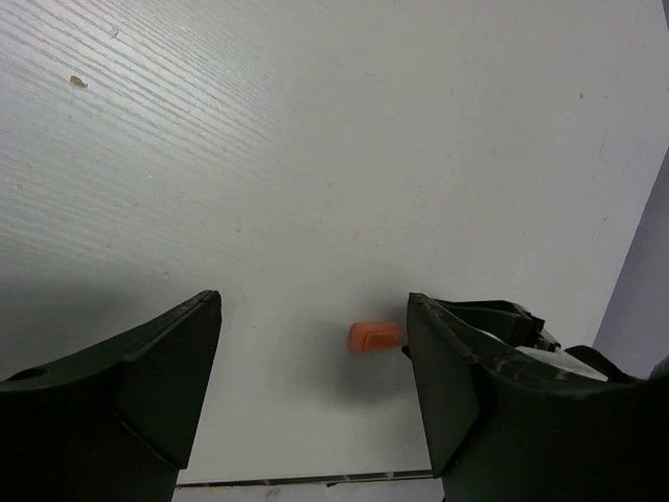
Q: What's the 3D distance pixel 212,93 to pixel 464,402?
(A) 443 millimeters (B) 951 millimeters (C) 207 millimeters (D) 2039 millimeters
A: C
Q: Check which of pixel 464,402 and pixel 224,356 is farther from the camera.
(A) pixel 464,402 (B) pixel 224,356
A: B
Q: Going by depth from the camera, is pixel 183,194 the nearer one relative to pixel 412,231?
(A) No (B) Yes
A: B
